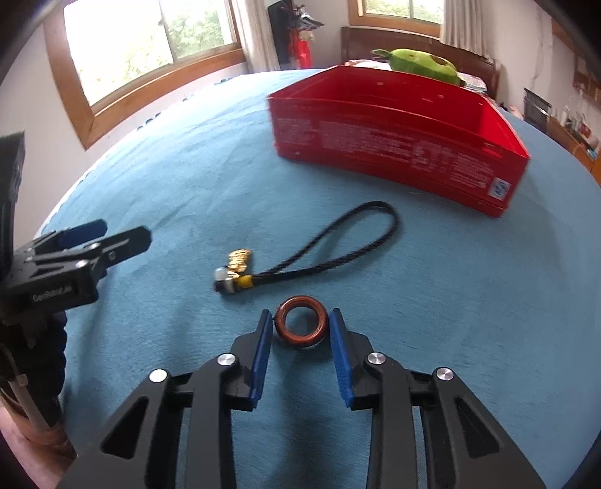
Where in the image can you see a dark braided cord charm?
(319, 245)

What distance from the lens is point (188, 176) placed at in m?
0.236

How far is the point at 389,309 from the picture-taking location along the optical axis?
0.420 ft

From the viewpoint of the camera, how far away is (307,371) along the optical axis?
114 millimetres

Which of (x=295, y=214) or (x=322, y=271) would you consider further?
(x=295, y=214)

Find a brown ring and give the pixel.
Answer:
(301, 322)

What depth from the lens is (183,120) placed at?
15.36 inches

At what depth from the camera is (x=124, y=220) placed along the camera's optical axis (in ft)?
0.703

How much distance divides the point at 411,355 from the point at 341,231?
0.097 metres

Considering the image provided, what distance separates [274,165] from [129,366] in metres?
0.222

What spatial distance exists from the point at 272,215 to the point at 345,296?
0.087m

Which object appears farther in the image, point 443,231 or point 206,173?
point 206,173

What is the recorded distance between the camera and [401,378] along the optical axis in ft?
0.210

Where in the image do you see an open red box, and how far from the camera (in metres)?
[398, 124], 0.147 metres

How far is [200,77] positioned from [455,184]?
5.881 ft

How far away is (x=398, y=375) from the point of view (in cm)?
6.5

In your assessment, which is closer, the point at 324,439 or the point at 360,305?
the point at 324,439

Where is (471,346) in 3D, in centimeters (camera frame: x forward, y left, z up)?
(10.4, -10.5, -5.5)

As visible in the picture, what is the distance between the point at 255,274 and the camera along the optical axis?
5.73 inches

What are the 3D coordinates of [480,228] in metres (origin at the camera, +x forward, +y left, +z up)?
(0.150, -0.152, 0.023)
